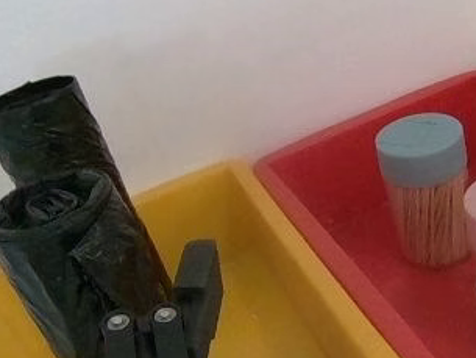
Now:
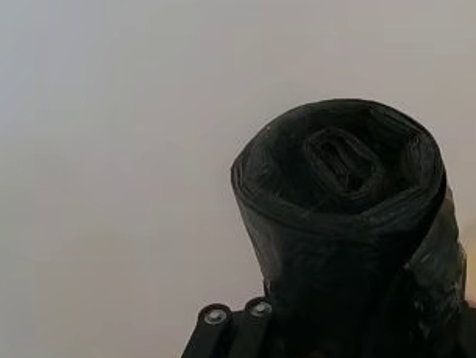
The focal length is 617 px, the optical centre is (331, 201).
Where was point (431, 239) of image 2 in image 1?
on the gripper
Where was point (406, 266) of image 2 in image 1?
on the gripper
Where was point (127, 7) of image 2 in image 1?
out of view
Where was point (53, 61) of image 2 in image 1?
out of view
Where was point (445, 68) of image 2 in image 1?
out of view
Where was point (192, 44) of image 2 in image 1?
out of view
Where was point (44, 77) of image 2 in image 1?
out of view
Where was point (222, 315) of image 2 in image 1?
on the gripper
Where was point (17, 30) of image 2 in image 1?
out of view
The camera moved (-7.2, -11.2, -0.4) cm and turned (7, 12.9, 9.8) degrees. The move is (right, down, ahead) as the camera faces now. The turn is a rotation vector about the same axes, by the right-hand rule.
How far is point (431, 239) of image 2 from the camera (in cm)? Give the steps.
In image 1: it moves with the camera, so can't triangulate
Estimated depth: about 12.8 cm
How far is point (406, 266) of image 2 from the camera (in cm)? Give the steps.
In image 1: it moves with the camera, so can't triangulate
Estimated depth: about 12.7 cm
